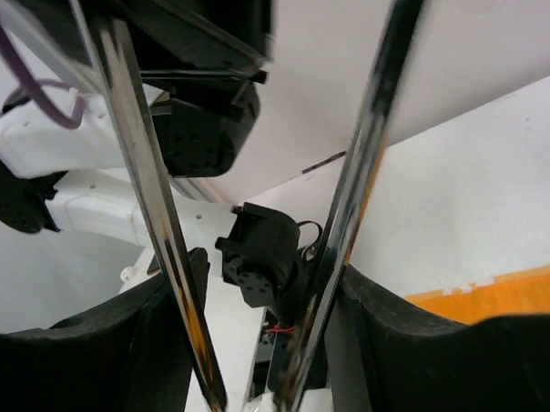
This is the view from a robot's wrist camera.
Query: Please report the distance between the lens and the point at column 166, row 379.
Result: around 88 millimeters
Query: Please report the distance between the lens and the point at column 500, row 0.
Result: around 434 millimeters
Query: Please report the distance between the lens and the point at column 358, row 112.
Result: around 573 millimeters
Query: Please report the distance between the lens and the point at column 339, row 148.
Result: around 627 millimeters
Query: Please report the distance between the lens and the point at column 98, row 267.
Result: around 1357 millimeters
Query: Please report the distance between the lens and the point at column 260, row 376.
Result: around 422 millimeters
